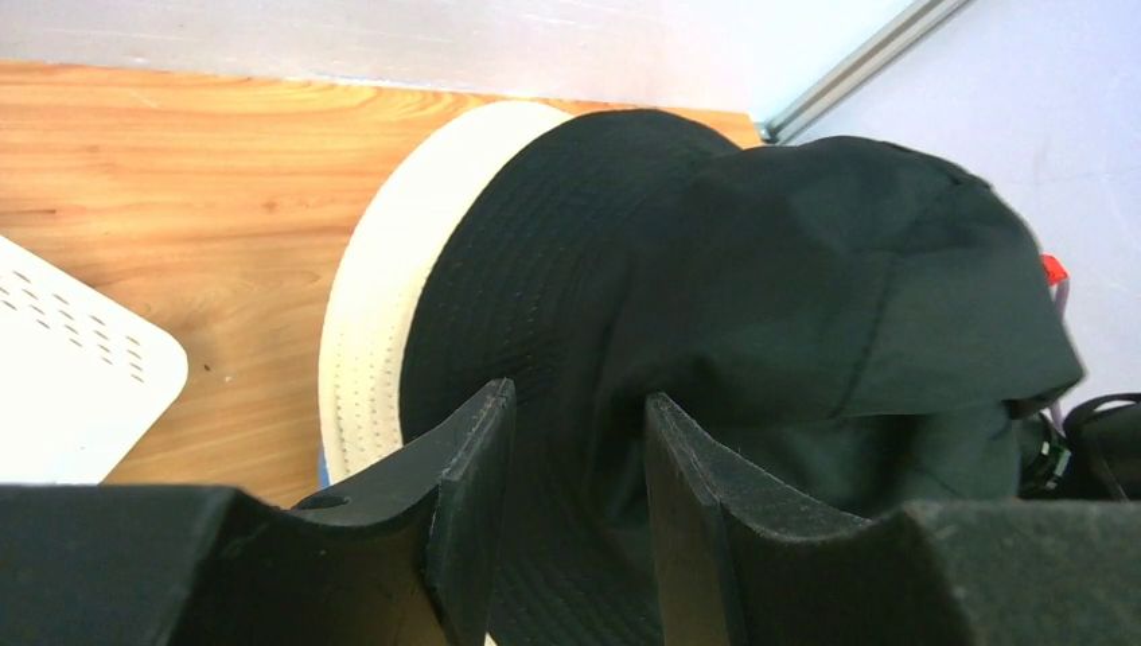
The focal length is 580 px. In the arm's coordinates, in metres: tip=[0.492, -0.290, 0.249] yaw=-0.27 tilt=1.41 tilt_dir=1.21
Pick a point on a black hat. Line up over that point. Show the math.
Black hat: pixel (798, 285)
Where the gripper would land: (554, 416)
Gap right in the picture: about 0.031 m
Gap up in the picture: about 0.018 m
Picture right, in the arm's axes = (cos(yaw), sin(yaw)) = (cos(-0.27), sin(-0.27)) = (0.964, -0.267)
Picture up, in the arm's axes = (-sin(yaw), cos(yaw)) = (0.267, 0.964)
Move = gap right * picture right + gap up * picture up = 0.031 * (0.964, -0.267) + 0.018 * (0.267, 0.964) = (0.035, 0.009) m
New position = tip + move = (0.492, -0.290) + (0.035, 0.009) = (0.527, -0.281) m
Distance to move = sqrt(0.035^2 + 0.009^2) = 0.036 m
Lined up to begin with (within 0.02 m)? 0.036 >= 0.02, so no
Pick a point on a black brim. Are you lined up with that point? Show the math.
Black brim: pixel (576, 187)
Where the gripper would land: (554, 416)
Gap right in the picture: about 0.002 m
Gap up in the picture: about 0.079 m
Picture right, in the arm's axes = (cos(yaw), sin(yaw)) = (cos(-0.27), sin(-0.27)) = (0.964, -0.267)
Picture up, in the arm's axes = (-sin(yaw), cos(yaw)) = (0.267, 0.964)
Move = gap right * picture right + gap up * picture up = 0.002 * (0.964, -0.267) + 0.079 * (0.267, 0.964) = (0.023, 0.076) m
New position = tip + move = (0.492, -0.290) + (0.023, 0.076) = (0.515, -0.214) m
Distance to move = sqrt(0.023^2 + 0.076^2) = 0.079 m
Lined up (within 0.02 m)? 0.079 >= 0.02, so no
